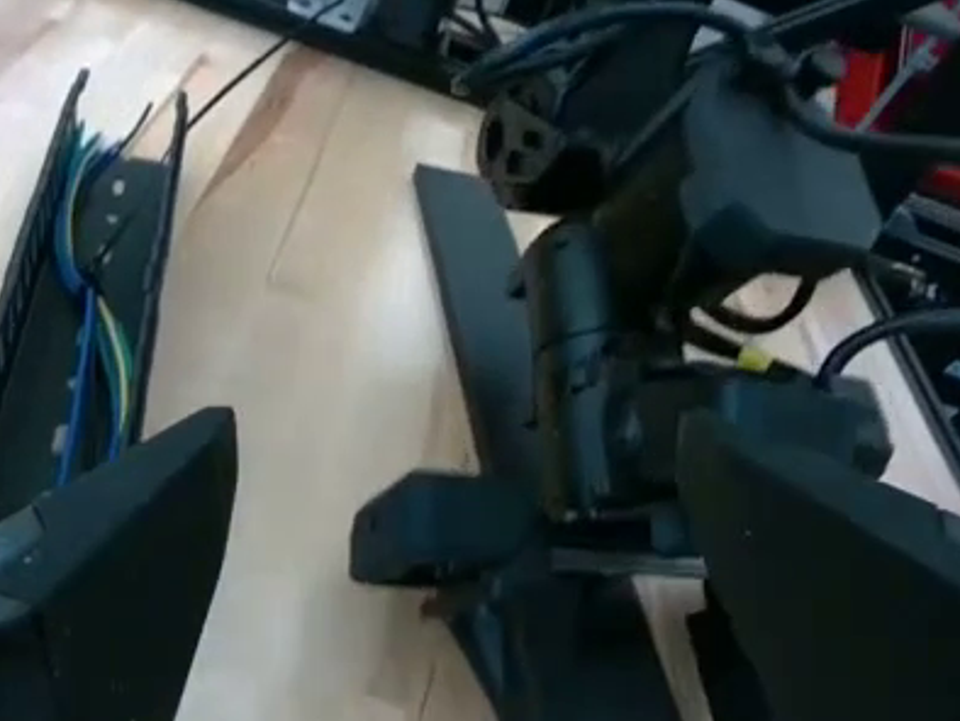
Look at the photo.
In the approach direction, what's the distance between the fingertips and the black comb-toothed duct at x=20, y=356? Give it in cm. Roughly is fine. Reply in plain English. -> Roughly 18 centimeters ahead of the tips.
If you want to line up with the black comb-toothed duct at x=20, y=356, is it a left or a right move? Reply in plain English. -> Left, no doubt.
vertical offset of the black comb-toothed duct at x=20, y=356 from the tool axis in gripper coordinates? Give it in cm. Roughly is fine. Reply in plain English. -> You'd move 6 centimeters down.
